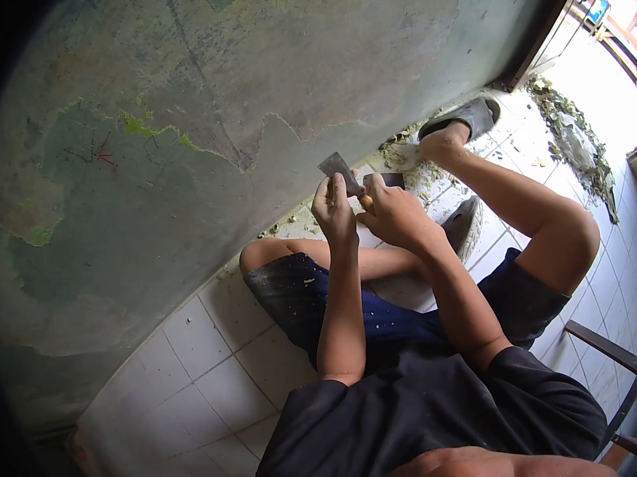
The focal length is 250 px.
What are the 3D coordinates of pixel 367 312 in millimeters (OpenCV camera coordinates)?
(101, 156, 491)

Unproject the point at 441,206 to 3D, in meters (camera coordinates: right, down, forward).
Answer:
(0.338, -0.090, 0.615)

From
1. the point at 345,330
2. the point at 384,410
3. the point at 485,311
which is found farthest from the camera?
the point at 345,330

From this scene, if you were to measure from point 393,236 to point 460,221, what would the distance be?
1.024 feet

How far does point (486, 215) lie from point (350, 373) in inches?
22.17

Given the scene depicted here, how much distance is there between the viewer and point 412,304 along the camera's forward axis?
573mm

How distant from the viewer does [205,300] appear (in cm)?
66.7

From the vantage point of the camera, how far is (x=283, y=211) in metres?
0.647

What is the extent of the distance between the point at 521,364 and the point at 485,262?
42.8 cm

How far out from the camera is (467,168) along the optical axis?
464 millimetres

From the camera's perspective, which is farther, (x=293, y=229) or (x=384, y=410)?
(x=293, y=229)

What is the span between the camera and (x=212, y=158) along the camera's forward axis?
33.7cm

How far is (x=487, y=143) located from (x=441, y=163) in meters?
0.281

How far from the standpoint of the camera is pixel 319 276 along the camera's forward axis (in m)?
0.503

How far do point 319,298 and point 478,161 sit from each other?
18.27 inches

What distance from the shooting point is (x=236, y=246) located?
627mm

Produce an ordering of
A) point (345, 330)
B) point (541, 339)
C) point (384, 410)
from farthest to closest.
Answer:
point (541, 339), point (345, 330), point (384, 410)

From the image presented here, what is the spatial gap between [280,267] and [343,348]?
206 millimetres

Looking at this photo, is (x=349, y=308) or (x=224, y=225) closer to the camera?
(x=349, y=308)

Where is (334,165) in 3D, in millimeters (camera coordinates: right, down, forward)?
(27, -130, 424)

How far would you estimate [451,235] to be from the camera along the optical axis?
1.718 feet

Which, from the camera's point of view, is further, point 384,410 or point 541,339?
point 541,339

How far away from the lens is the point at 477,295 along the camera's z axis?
305 mm
